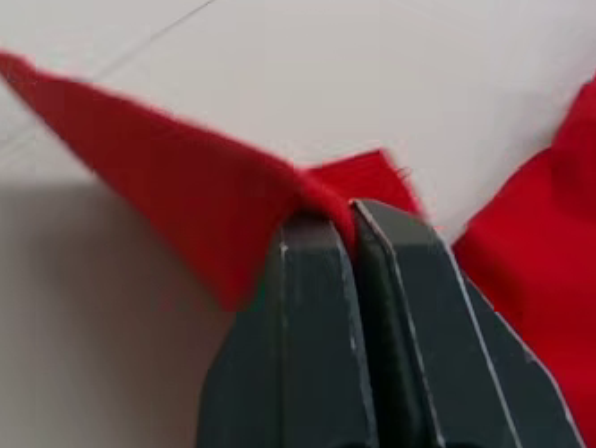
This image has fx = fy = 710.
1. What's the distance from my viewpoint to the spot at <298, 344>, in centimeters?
6.3 cm.
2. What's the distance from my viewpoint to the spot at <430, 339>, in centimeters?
6.3 cm.
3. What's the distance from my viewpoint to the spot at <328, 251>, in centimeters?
7.3 cm.
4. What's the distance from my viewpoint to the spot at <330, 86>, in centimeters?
22.5 cm.
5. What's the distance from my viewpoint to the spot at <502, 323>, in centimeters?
6.7 cm.
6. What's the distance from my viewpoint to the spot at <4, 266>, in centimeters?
15.9 cm.
